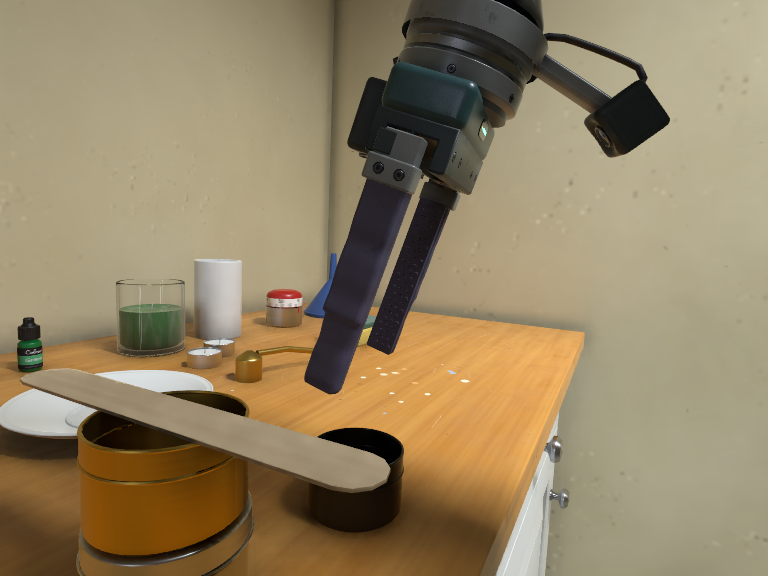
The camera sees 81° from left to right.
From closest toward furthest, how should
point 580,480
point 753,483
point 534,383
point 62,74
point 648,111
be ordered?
point 648,111
point 534,383
point 62,74
point 753,483
point 580,480

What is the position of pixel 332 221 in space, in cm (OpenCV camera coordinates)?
(-12.9, -16.6, 112.8)

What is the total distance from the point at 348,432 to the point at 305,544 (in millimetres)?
72

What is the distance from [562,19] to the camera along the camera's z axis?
0.85m

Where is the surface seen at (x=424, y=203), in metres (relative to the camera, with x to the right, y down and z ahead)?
(0.024, -0.051, 0.272)

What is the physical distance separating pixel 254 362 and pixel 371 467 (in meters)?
0.36

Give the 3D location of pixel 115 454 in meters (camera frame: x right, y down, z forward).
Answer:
(-0.092, 0.057, 0.154)

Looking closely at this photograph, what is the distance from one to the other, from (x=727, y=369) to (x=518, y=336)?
362 mm

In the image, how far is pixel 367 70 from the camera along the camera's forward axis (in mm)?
1052

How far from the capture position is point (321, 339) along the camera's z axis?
0.21 meters

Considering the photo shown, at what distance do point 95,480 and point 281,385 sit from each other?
0.32 meters

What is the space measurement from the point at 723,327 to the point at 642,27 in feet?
1.78

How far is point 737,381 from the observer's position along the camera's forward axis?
30.35 inches

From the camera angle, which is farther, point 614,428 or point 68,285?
point 614,428

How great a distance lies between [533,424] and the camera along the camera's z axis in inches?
15.76

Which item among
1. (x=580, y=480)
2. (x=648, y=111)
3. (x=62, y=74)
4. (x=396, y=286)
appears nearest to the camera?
(x=648, y=111)

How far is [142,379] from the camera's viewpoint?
1.410 feet

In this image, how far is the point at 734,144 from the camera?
29.48 inches

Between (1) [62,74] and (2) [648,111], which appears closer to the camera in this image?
(2) [648,111]

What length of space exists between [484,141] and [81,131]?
0.61m

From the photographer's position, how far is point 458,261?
98.4 cm

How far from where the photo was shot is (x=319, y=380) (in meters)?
0.21
